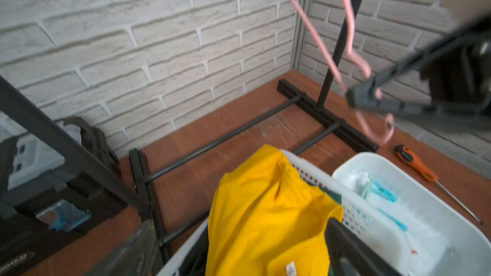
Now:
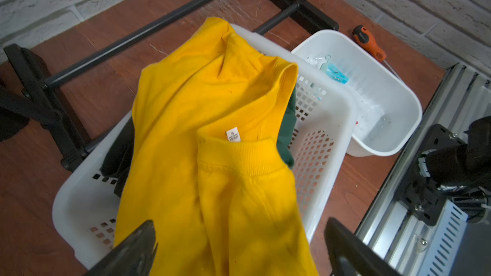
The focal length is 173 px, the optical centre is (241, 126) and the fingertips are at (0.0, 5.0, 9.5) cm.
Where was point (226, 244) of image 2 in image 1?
out of view
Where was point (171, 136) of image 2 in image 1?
[243, 261]
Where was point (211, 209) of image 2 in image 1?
out of view
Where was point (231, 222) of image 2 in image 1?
out of view
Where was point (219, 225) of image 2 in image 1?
out of view
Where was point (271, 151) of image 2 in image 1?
out of view
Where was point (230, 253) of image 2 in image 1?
out of view
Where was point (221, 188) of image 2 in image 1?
out of view
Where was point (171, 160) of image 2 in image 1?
out of view
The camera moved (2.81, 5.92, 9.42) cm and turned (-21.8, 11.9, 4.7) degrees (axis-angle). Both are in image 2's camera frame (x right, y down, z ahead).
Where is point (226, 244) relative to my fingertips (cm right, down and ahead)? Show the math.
Match in image 1: out of view, so can't triangulate
Depth by eye ~ 12.7 cm
Right of the camera ~ -1.1 cm
Down from the camera ~ 8.1 cm
From the fingertips = (right, down, depth) - fingertips = (-1.1, 8.1, 12.7) - (0.0, 5.0, 9.5) = (-1.1, 3.1, 3.2) cm
Would closing now pinch that exact spot? no
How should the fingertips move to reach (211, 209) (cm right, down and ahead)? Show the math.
Match in image 1: out of view, so can't triangulate
Depth by eye ~ 13.7 cm
Right of the camera ~ -2.4 cm
Down from the camera ~ 6.2 cm
From the fingertips = (right, down, depth) - fingertips = (-2.4, 6.2, 13.7) - (0.0, 5.0, 9.5) = (-2.4, 1.2, 4.2) cm
Would closing now pinch that exact spot? no
